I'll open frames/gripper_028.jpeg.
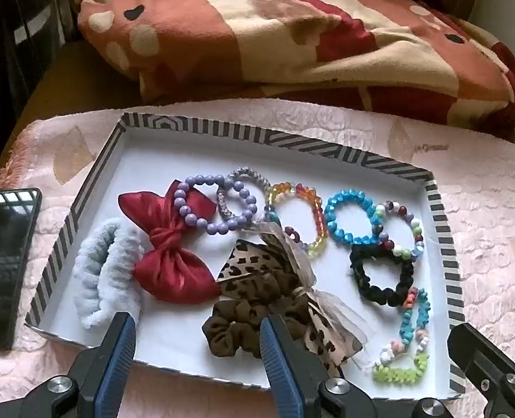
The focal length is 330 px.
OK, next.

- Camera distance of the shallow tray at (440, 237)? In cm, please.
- 28.6 cm.
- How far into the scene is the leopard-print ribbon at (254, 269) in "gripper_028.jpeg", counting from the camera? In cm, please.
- 25.7 cm.
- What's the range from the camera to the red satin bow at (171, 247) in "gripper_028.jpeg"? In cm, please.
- 24.2 cm.
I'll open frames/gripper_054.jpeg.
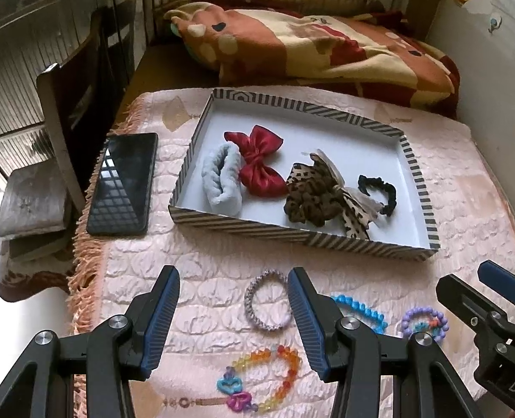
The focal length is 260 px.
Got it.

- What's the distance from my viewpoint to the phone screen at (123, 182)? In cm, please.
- 28.8 cm.
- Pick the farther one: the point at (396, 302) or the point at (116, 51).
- The point at (116, 51).
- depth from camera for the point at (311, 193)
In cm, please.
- 30.4 cm.
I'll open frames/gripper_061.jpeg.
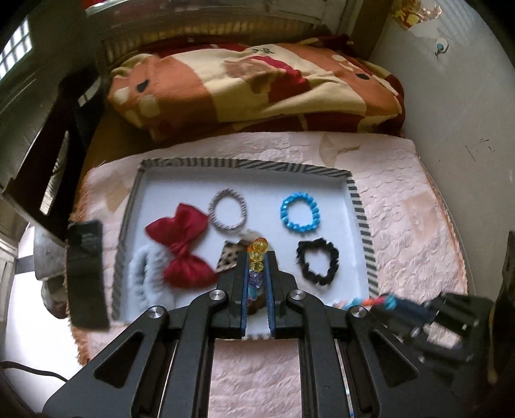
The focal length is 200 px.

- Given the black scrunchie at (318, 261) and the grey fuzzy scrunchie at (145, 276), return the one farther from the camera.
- The black scrunchie.
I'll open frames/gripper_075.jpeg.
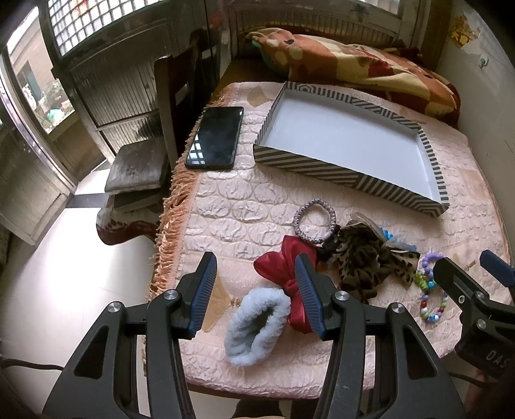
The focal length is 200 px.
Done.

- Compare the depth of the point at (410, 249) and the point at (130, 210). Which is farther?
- The point at (130, 210).
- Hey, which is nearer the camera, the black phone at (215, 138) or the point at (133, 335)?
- The point at (133, 335).
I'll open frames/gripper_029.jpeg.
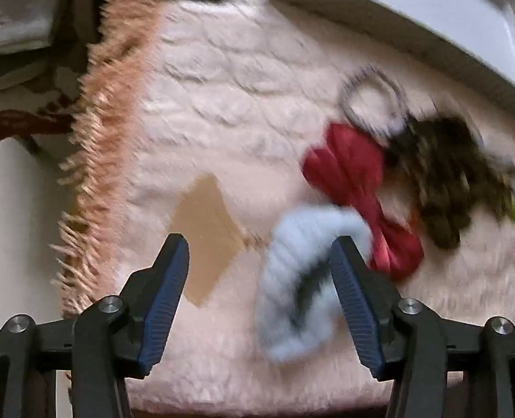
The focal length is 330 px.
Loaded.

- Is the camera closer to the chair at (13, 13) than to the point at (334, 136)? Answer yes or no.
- No.
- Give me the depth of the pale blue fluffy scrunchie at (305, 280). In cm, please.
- 14.7 cm.
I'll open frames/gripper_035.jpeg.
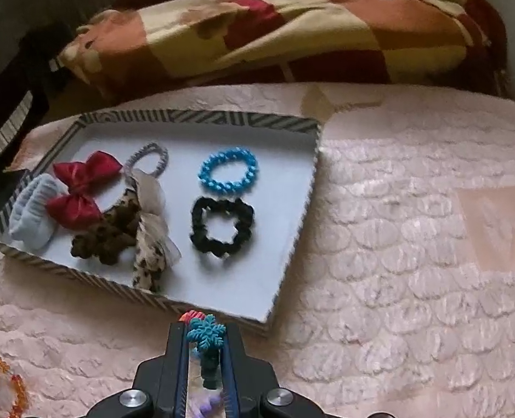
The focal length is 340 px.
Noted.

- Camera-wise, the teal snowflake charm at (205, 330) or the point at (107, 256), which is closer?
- The teal snowflake charm at (205, 330).
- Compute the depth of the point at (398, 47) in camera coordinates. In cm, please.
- 36.6 cm.
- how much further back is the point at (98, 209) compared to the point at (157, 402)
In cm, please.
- 25.9 cm.
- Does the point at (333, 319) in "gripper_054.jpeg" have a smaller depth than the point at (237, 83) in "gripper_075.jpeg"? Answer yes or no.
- Yes.
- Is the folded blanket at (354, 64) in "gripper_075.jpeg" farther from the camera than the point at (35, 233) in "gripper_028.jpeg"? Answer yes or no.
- Yes.
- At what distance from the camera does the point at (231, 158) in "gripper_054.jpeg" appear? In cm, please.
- 27.7 cm.
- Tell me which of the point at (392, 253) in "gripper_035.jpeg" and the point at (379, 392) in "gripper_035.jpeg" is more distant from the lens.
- The point at (392, 253) in "gripper_035.jpeg".
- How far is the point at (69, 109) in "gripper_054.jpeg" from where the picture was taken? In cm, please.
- 31.4 cm.
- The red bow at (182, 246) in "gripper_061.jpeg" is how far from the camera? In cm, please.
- 21.9 cm.
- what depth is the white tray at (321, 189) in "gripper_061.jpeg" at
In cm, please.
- 30.3 cm.
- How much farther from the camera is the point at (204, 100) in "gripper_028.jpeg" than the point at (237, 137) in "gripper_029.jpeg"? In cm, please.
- 15.6 cm.
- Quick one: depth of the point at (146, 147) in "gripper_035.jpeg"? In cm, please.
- 38.7 cm.
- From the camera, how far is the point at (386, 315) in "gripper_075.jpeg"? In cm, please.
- 6.5 cm.
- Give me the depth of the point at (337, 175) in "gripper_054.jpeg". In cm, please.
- 31.0 cm.
